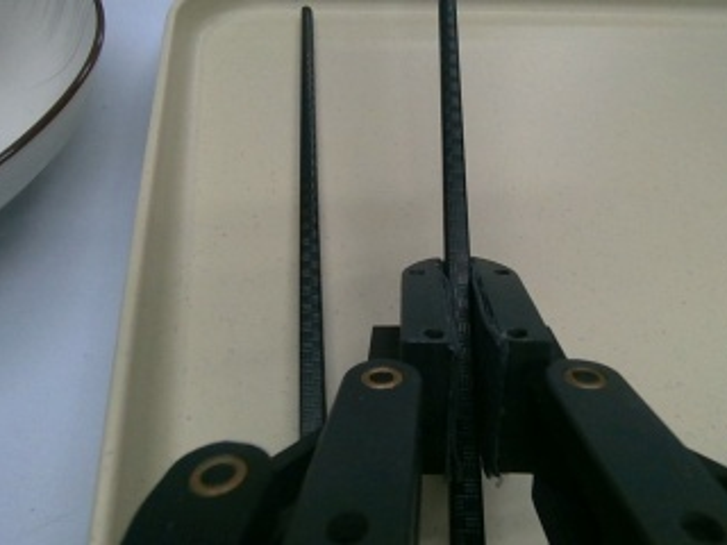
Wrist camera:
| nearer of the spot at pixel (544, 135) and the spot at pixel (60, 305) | The spot at pixel (60, 305) |
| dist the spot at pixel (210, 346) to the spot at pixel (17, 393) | 1.5 inches |
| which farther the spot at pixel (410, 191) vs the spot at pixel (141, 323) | The spot at pixel (410, 191) |
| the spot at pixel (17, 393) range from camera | 4.2 inches |
